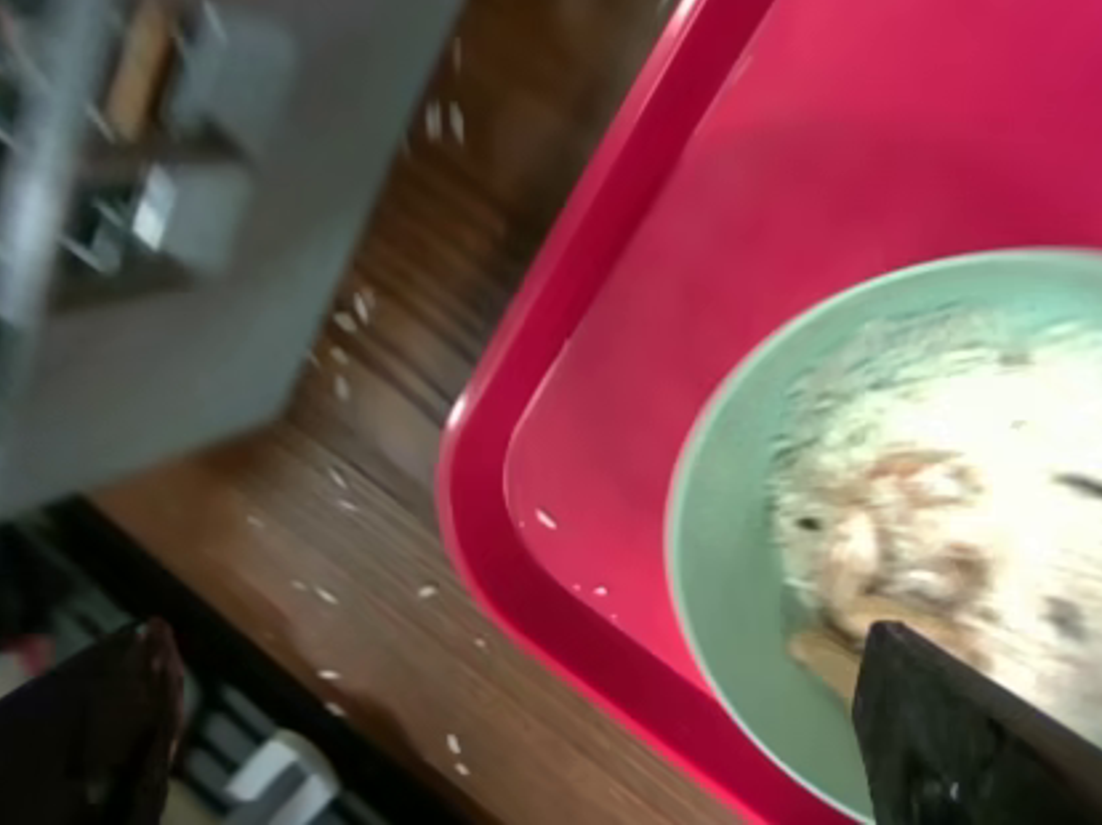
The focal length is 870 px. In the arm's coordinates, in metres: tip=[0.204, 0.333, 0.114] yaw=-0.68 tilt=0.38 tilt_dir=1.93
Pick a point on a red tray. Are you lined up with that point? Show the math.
Red tray: pixel (1047, 57)
Spot straight below the gripper: (691, 367)
Error right in the image: about 0.068 m
Error up in the image: about 0.072 m
Image right, in the arm's axes = (cos(yaw), sin(yaw)) = (cos(-0.68), sin(-0.68)) = (0.778, -0.629)
Image up, in the arm's axes = (-sin(yaw), cos(yaw)) = (0.629, 0.778)
Move = error right * image right + error up * image up = 0.068 * (0.778, -0.629) + 0.072 * (0.629, 0.778) = (0.098, 0.013) m
Target = tip + move = (0.204, 0.333) + (0.098, 0.013) = (0.302, 0.346) m
Length of the move = sqrt(0.098^2 + 0.013^2) = 0.099 m
Lined up (within 0.02 m)? 0.099 >= 0.02, so no
